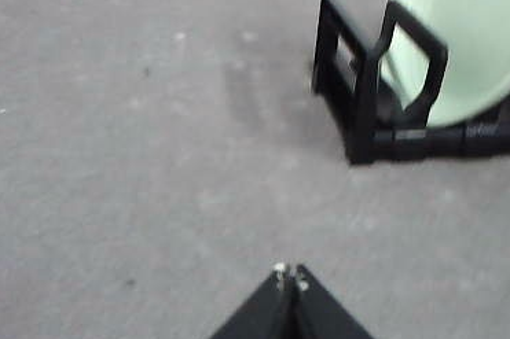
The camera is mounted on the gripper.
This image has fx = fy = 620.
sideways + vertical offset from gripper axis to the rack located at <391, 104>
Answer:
6.9 cm to the right, 4.2 cm down
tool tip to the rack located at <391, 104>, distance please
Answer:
approx 30.9 cm
